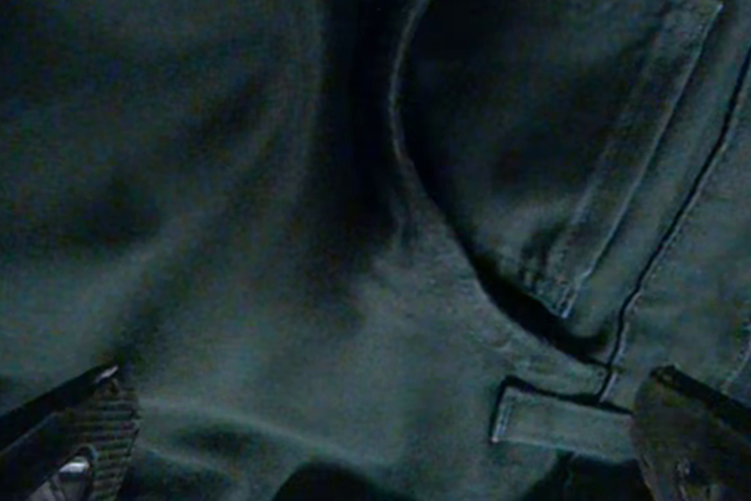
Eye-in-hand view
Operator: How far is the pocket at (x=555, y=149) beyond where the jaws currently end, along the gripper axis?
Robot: 4.8 cm
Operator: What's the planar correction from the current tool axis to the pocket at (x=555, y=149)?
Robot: right 4.0 cm, then up 2.9 cm
